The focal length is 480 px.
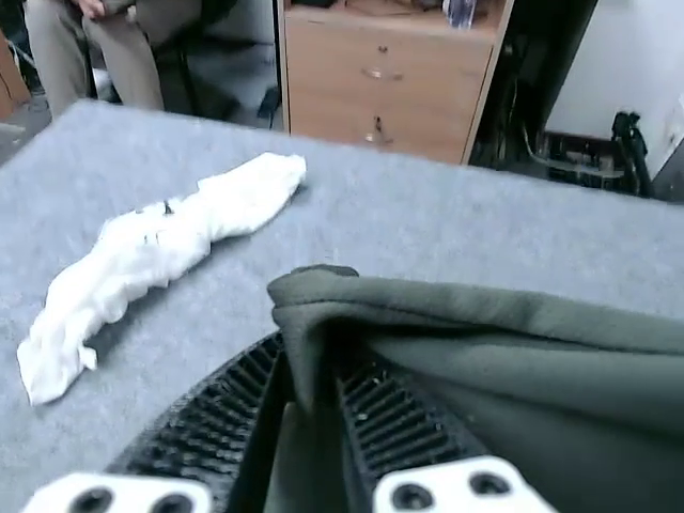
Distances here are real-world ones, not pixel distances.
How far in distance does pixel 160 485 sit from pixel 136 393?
0.344m

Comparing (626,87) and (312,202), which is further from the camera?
(626,87)

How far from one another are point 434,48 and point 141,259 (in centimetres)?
91.2

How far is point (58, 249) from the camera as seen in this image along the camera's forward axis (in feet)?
1.604

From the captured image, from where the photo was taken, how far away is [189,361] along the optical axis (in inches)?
15.75

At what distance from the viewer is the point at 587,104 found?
138.8 centimetres

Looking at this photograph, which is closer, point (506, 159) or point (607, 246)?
point (607, 246)

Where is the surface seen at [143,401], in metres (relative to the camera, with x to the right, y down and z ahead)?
(-0.144, 0.116, 0.379)

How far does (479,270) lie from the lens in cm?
45.0

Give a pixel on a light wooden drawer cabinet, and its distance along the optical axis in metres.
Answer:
[386, 74], 1.165 metres

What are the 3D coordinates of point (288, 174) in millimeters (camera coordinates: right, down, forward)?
(-45, -84, 530)

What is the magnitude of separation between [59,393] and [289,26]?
97.4cm

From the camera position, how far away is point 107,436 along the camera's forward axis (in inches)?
14.25

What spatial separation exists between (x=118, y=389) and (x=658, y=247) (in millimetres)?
497

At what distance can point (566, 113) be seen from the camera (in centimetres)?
144.5

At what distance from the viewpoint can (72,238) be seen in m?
0.498

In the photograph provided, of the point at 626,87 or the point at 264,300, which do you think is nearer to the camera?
the point at 264,300

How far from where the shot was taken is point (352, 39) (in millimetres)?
1115
